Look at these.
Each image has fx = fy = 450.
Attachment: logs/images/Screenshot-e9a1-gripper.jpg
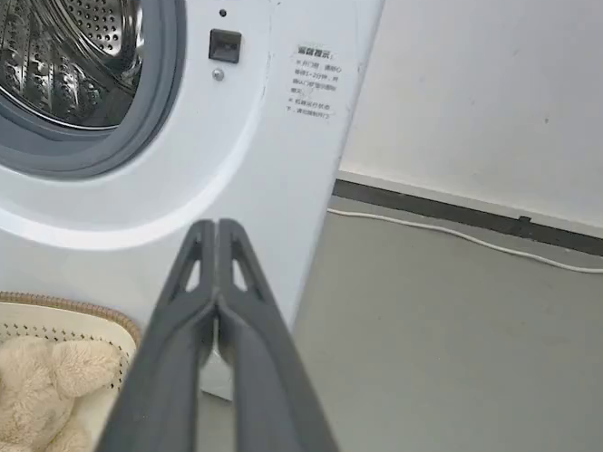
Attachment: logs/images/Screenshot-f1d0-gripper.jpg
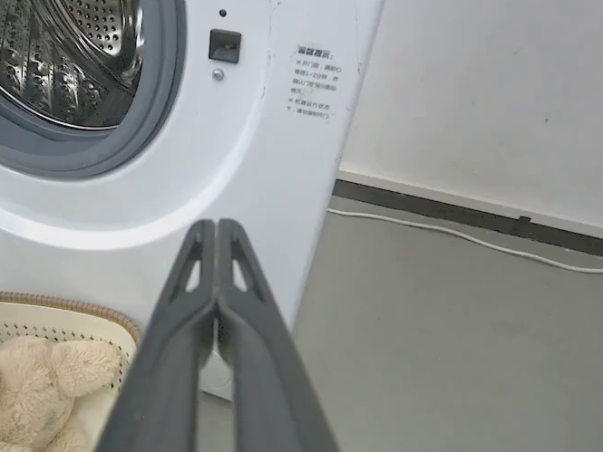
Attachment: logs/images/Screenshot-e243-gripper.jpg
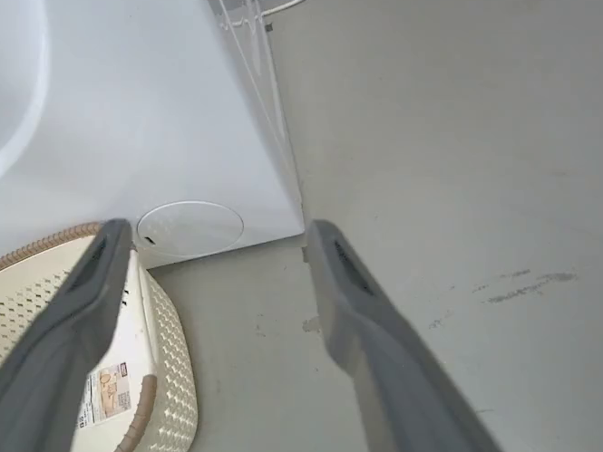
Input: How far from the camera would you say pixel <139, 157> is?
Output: Approx. 34.9 cm.
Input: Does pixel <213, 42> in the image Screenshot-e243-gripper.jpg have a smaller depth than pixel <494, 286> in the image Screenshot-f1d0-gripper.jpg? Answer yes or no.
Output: Yes.
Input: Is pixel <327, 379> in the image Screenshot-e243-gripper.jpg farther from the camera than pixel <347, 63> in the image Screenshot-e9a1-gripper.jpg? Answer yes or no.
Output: Yes.
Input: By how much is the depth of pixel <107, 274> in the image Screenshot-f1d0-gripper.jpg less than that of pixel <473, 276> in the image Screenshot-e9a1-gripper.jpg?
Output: 42.3 cm.
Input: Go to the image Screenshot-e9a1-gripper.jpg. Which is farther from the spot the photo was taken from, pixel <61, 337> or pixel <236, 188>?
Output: Pixel <61, 337>.
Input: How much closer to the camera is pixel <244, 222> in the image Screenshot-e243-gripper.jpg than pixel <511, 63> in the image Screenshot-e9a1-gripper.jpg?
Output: 31.9 cm.
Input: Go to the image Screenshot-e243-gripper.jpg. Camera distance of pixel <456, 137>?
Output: Approx. 55.9 cm.
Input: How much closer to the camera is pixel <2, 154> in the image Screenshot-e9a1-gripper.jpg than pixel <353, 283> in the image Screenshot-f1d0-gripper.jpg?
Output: 41.2 cm.
